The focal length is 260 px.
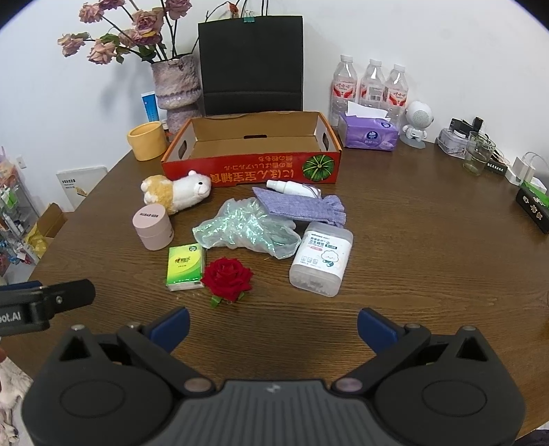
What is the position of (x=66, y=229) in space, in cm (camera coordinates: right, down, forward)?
(-45.3, 0.0, 42.7)

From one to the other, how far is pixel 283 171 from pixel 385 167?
251mm

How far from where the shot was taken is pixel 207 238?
338mm

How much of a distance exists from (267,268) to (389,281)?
0.17 meters

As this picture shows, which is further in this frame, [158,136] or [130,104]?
[130,104]

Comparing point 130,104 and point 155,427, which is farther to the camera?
point 130,104

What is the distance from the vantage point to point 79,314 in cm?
28.5

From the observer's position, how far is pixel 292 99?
58.5 centimetres

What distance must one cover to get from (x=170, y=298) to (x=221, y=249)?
0.10 metres

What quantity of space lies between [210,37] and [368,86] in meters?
0.42

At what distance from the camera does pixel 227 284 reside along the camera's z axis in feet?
0.98

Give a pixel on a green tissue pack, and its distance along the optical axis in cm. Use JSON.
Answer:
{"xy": [186, 267], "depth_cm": 32.2}

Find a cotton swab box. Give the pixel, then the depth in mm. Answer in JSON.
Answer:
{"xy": [321, 258], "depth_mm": 300}

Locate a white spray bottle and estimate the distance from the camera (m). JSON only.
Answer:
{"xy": [290, 187], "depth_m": 0.439}

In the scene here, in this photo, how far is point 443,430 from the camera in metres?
0.03

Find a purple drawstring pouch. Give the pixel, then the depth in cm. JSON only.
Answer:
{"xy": [298, 204], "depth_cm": 33.5}

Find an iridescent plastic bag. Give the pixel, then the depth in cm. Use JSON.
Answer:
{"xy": [245, 228], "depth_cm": 33.0}

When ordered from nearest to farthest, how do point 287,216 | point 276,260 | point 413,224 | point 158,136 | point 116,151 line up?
point 287,216 < point 276,260 < point 413,224 < point 158,136 < point 116,151

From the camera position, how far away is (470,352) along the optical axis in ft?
0.20

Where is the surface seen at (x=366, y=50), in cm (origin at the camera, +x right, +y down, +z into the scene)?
(24.7, -47.7, 55.4)

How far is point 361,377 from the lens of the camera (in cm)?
5.6

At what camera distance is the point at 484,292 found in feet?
0.97

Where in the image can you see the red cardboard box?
[252, 150]
